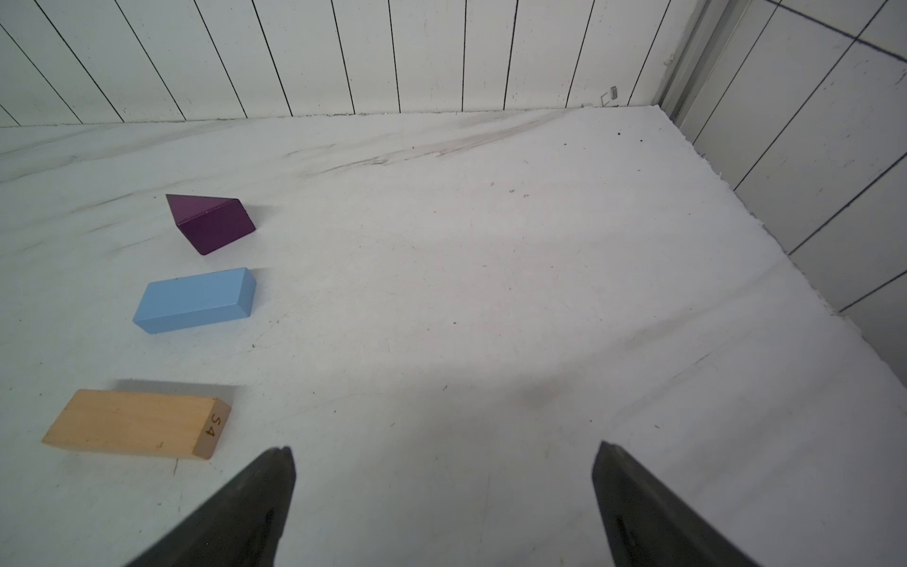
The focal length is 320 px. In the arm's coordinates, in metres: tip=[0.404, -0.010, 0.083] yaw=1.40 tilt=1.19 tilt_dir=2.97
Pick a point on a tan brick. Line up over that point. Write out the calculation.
Tan brick: pixel (135, 424)
Spot straight below the gripper: (447, 506)
Error right in the picture ~ -0.152 m
Error up in the picture ~ 0.029 m
Picture right, in the arm's axes = (cos(yaw), sin(yaw)) = (cos(1.40), sin(1.40)) = (0.170, 0.985)
Picture up, in the arm's axes = (-sin(yaw), cos(yaw)) = (-0.985, 0.170)
Move = error right * picture right + error up * picture up = -0.152 * (0.170, 0.985) + 0.029 * (-0.985, 0.170) = (-0.054, -0.145) m
New position = tip + move = (0.404, -0.010) + (-0.054, -0.145) = (0.350, -0.155) m
Distance to move = sqrt((-0.054)**2 + (-0.145)**2) = 0.155 m
Lined up already (within 0.02 m)? 0.155 >= 0.02, so no
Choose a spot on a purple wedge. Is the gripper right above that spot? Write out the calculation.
Purple wedge: pixel (211, 223)
Spot straight below the gripper: (447, 506)
Error right in the picture ~ -0.170 m
Error up in the picture ~ 0.154 m
Picture right, in the arm's axes = (cos(yaw), sin(yaw)) = (cos(1.40), sin(1.40)) = (0.170, 0.985)
Picture up, in the arm's axes = (-sin(yaw), cos(yaw)) = (-0.985, 0.170)
Move = error right * picture right + error up * picture up = -0.170 * (0.170, 0.985) + 0.154 * (-0.985, 0.170) = (-0.181, -0.141) m
New position = tip + move = (0.404, -0.010) + (-0.181, -0.141) = (0.223, -0.151) m
Distance to move = sqrt((-0.181)**2 + (-0.141)**2) = 0.229 m
Lined up (within 0.02 m)? 0.229 >= 0.02, so no
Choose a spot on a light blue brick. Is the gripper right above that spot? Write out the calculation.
Light blue brick: pixel (194, 298)
Spot straight below the gripper: (447, 506)
Error right in the picture ~ -0.156 m
Error up in the picture ~ 0.096 m
Picture right, in the arm's axes = (cos(yaw), sin(yaw)) = (cos(1.40), sin(1.40)) = (0.170, 0.985)
Picture up, in the arm's axes = (-sin(yaw), cos(yaw)) = (-0.985, 0.170)
Move = error right * picture right + error up * picture up = -0.156 * (0.170, 0.985) + 0.096 * (-0.985, 0.170) = (-0.121, -0.137) m
New position = tip + move = (0.404, -0.010) + (-0.121, -0.137) = (0.283, -0.147) m
Distance to move = sqrt((-0.121)**2 + (-0.137)**2) = 0.183 m
Lined up (within 0.02 m)? 0.183 >= 0.02, so no
